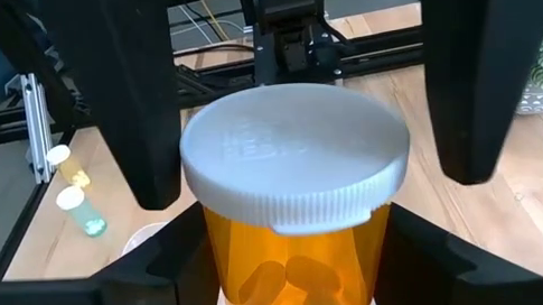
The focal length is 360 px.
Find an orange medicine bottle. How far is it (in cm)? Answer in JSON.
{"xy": [296, 147], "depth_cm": 7.1}
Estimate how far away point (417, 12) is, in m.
0.594
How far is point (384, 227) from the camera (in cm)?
7.7
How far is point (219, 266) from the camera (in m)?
0.081
